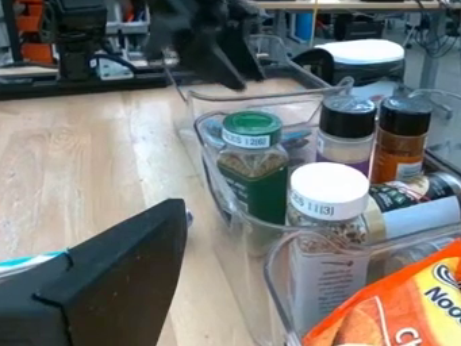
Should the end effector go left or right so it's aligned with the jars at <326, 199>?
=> Right, I think.
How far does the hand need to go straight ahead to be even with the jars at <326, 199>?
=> 4.3 in or so.
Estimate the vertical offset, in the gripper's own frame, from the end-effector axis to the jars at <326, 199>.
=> Move 2.2 in down.
